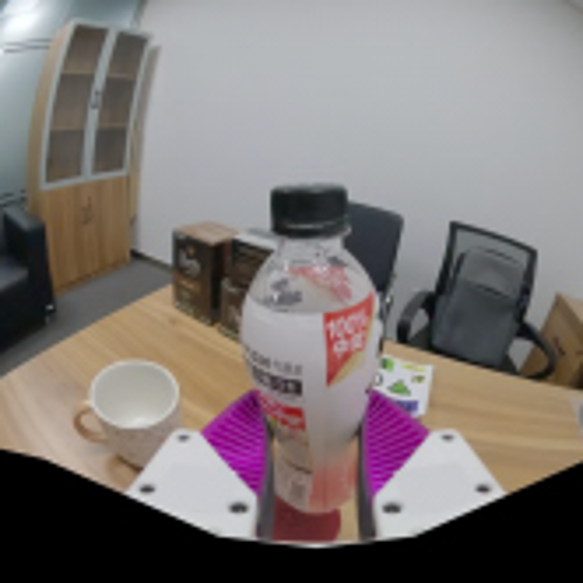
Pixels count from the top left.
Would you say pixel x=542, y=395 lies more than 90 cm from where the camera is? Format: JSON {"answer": false}
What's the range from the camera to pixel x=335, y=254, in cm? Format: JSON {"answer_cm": 9.5}
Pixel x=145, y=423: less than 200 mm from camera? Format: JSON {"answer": false}
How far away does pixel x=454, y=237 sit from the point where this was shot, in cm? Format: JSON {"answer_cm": 108.5}
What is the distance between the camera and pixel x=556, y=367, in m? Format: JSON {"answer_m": 0.809}
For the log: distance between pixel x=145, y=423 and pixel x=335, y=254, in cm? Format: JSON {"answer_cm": 31.7}
